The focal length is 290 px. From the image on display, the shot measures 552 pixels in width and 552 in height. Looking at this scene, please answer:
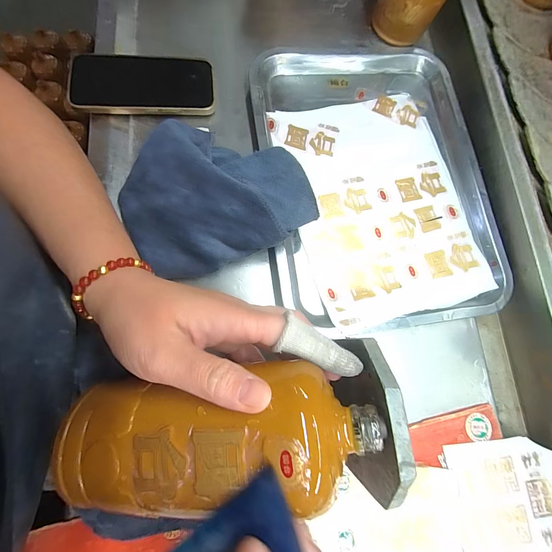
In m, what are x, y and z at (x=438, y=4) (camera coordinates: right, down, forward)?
(0.205, -0.342, 0.363)

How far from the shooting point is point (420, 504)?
0.267 m

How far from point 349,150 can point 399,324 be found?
0.711ft

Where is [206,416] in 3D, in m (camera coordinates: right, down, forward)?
(-0.036, 0.074, 0.151)

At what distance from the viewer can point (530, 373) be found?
12.58 inches

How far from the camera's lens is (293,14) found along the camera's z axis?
407mm

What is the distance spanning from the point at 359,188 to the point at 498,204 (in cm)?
16.5

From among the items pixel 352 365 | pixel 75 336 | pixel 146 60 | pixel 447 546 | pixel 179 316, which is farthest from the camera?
pixel 146 60

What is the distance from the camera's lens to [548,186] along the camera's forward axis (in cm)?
33.5

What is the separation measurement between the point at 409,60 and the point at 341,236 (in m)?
0.273

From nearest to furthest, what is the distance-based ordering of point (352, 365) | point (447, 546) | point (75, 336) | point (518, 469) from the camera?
point (352, 365) → point (75, 336) → point (447, 546) → point (518, 469)

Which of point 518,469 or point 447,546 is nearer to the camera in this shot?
point 447,546

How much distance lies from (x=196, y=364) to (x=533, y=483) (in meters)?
0.371

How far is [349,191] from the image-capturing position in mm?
344

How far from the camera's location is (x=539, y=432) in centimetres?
31.2

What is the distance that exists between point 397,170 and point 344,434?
31.2 cm

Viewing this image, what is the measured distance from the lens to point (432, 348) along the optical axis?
1.041 feet

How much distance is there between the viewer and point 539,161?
344mm

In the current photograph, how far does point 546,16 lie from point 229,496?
67.9 cm

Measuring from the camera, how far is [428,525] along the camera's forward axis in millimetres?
265

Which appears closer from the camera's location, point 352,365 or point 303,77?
point 352,365

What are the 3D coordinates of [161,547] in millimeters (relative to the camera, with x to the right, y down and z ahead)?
(-95, 226, 240)

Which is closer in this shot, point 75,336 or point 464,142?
point 75,336
